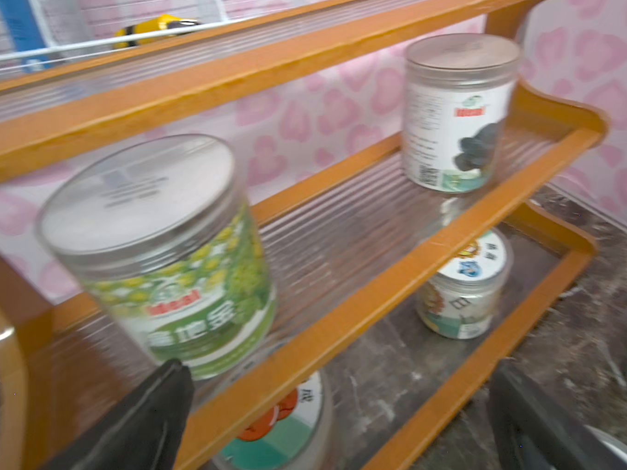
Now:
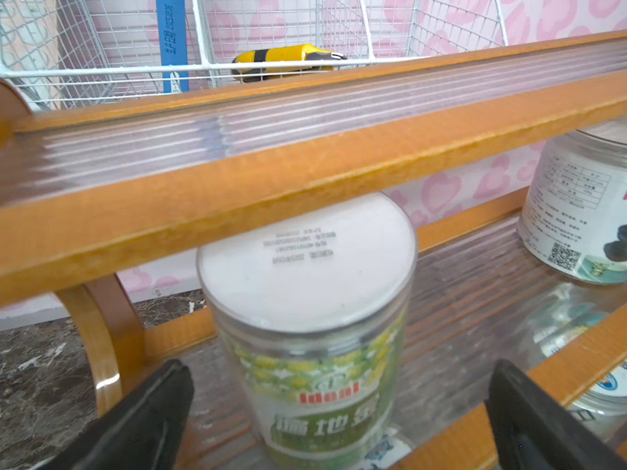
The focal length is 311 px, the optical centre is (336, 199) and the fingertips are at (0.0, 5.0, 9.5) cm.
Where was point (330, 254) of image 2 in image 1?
[156, 193]
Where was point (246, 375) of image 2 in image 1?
[101, 303]
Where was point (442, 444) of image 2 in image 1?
[307, 335]
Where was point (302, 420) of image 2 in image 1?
[162, 331]
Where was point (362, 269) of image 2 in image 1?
[179, 197]
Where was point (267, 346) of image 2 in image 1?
[93, 269]
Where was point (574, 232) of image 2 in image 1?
[430, 152]
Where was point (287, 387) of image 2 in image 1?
[133, 303]
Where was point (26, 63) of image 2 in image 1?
out of view
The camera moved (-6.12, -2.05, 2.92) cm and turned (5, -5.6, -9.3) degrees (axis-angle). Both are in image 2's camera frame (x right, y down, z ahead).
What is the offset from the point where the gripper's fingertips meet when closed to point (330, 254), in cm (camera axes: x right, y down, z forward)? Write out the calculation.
Same point in image 1: (156, 193)
Lens distortion: small
With the camera's turn undone = (156, 193) rotated by (-5, 5.6, 9.3) degrees = (196, 195)
Shift in x = 196 - 330 = -134 px
Pixels from centre = 196 - 336 = -140 px
Depth = (focal length * move right - pixels from centre * move ahead) / shift = (311 * (-6.12) - (-140) * 2.92) / (-134) = (-1903.32 - (-408.8)) / (-134) = -1494.52 / (-134) = 11.2 cm
Right of the camera = (x - centre x) * depth / focal length = (330 - 336) * 11.2 / 311 = -0.2 cm
Down from the camera = (y - centre y) * depth / focal length = (254 - 199) * 11.2 / 311 = 2.0 cm
Offset = (right, down, depth) - fingertips = (-0.2, 2.0, 11.2) - (0.0, 5.0, 9.5) = (-0.2, -3.0, 1.7) cm
Between the fingers? no
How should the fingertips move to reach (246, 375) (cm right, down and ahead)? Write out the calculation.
Same point in image 1: (101, 303)
Lens distortion: small
With the camera's turn undone = (101, 303) rotated by (-5, 5.6, 9.3) degrees = (125, 290)
Shift in x = 125 - 246 = -121 px
Pixels from centre = 125 - 336 = -211 px
Depth = (focal length * move right - pixels from centre * move ahead) / shift = (311 * (-6.12) - (-211) * 2.92) / (-121) = (-1903.32 - (-616.12)) / (-121) = -1287.2 / (-121) = 10.6 cm
Right of the camera ~ -3.1 cm
Down from the camera ~ 5.6 cm
Offset = (right, down, depth) - fingertips = (-3.1, 5.6, 10.6) - (0.0, 5.0, 9.5) = (-3.1, 0.6, 1.1) cm
Between the fingers? maybe
